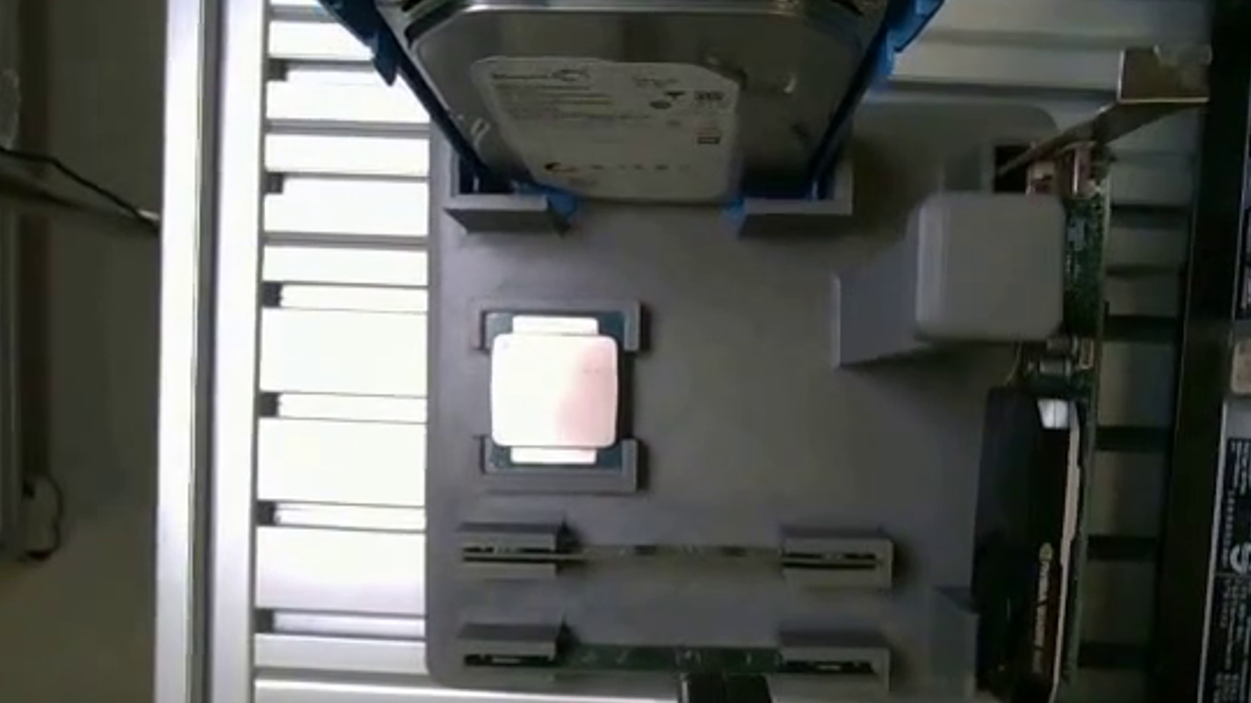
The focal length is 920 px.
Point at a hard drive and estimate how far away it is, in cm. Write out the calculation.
Pixel: (625, 49)
Opposite edges: (355, 34), (905, 46)
Size in the image = √((905 - 355)² + (46 - 34)²) = 550 px
Real size ≈ 11.2 cm
Depth = focal length × real size / size in the image = 920 × 11.2 / 550 = 18.7 cm
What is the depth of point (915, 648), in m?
0.319
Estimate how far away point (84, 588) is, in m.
1.204
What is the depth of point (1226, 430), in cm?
30.4
